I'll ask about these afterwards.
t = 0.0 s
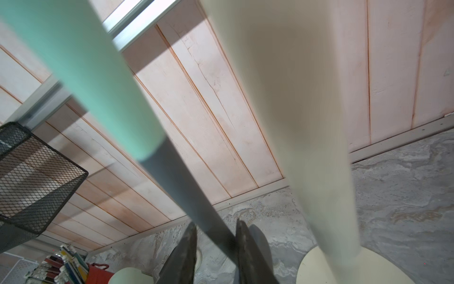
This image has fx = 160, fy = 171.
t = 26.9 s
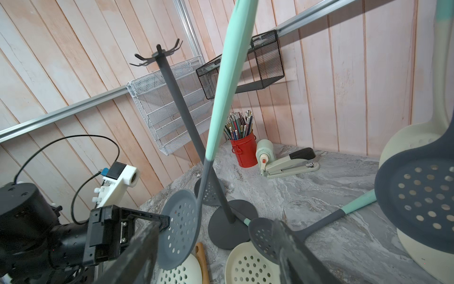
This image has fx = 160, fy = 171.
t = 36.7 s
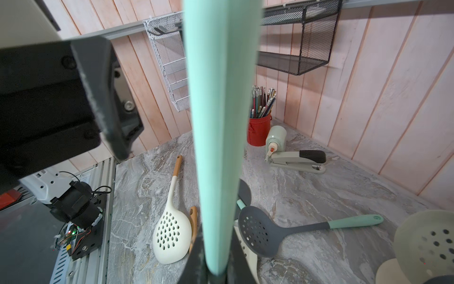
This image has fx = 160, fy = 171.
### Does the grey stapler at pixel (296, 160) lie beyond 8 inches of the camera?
yes

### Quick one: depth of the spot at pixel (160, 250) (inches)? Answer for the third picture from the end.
Depth: 16.8 inches.

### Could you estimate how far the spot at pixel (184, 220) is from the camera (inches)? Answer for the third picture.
Maybe 16.0 inches.

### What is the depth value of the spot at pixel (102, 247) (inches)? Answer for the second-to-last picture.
Approximately 8.8 inches.

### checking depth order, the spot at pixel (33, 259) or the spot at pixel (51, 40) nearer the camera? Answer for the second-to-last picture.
The spot at pixel (33, 259).

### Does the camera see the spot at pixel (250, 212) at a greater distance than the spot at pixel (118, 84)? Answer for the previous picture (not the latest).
no

